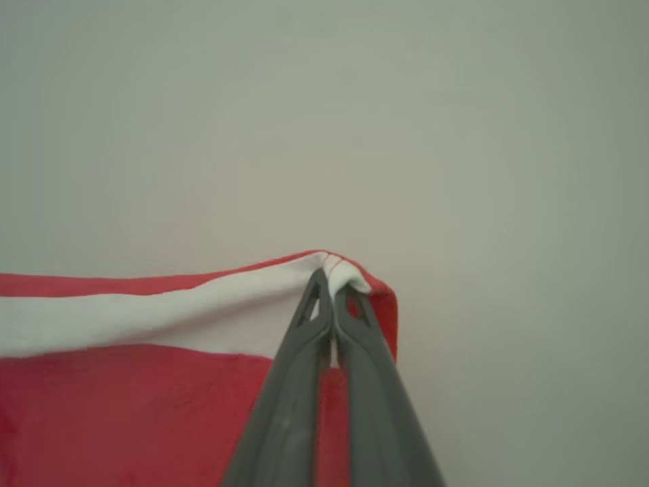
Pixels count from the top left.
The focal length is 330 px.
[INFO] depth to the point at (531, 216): 211 millimeters
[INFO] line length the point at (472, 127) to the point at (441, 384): 176 millimeters
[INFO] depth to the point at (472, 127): 211 millimeters
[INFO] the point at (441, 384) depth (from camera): 227 millimeters
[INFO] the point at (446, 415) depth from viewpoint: 229 millimeters
